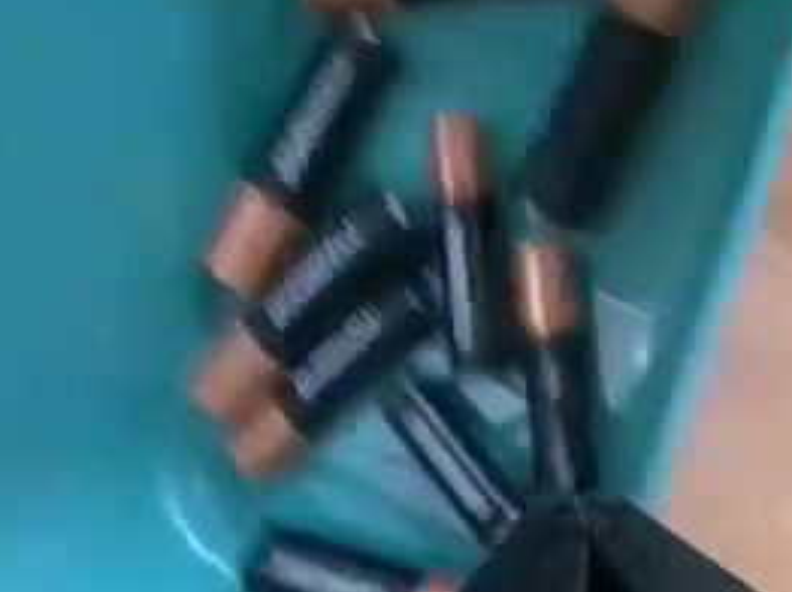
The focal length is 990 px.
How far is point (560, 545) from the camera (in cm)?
8.8
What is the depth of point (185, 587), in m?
0.169
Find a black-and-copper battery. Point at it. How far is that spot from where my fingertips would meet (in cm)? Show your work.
Where the fingertips would meet: at (597, 534), depth ≈ 10.9 cm
Black-and-copper battery: at (291, 170), depth ≈ 16.9 cm
Forward = object depth − fingertip depth = 16.9 − 10.9 = 6.0 cm
Right of the fingertips ≈ -4.7 cm
Down from the fingertips ≈ -5.2 cm
Distance = √(forward² + right² + down²) = √(6.0² + (-4.7)² + (-5.2)²) = 9.2 cm
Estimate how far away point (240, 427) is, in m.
0.175
